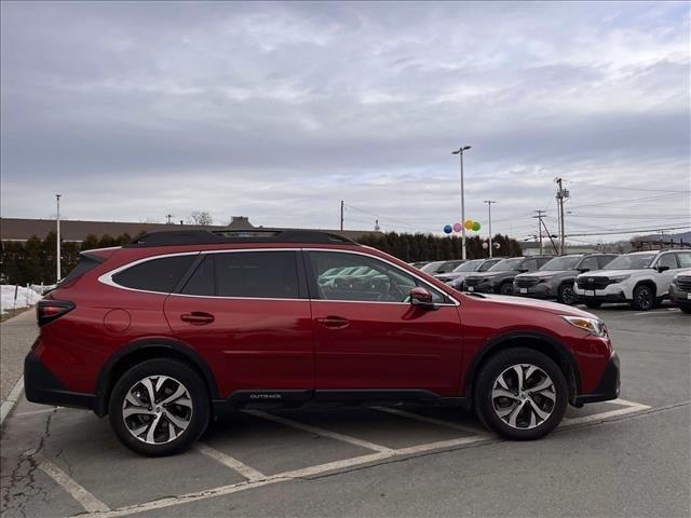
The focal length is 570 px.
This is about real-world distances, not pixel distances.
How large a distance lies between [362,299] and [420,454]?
4.33 ft

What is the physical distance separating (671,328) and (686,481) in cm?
923

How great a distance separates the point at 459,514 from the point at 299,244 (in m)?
2.50

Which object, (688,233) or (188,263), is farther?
(688,233)

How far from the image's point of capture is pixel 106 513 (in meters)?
3.69

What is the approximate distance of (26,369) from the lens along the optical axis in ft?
15.2

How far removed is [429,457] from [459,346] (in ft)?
2.96

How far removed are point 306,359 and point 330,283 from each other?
2.27ft

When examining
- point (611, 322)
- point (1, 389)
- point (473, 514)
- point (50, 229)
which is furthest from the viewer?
point (50, 229)

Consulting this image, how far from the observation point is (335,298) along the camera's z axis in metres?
4.79

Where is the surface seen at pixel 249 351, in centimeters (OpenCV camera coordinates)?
(-76, 74, 459)

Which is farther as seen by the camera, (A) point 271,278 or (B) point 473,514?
(A) point 271,278

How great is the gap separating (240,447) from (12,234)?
54805 mm

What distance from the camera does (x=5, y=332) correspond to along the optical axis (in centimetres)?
1285

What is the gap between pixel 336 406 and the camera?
4.70 meters

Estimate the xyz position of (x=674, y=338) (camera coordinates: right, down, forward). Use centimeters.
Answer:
(608, 147, 1062)

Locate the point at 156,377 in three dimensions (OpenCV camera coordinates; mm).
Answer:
(-1500, 936, 4551)

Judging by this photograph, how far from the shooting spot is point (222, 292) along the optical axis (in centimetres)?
475

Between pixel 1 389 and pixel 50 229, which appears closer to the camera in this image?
pixel 1 389

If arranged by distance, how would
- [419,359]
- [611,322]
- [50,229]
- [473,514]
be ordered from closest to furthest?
[473,514]
[419,359]
[611,322]
[50,229]

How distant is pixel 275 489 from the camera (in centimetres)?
396

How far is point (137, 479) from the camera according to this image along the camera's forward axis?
13.8ft

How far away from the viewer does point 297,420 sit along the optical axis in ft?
18.4
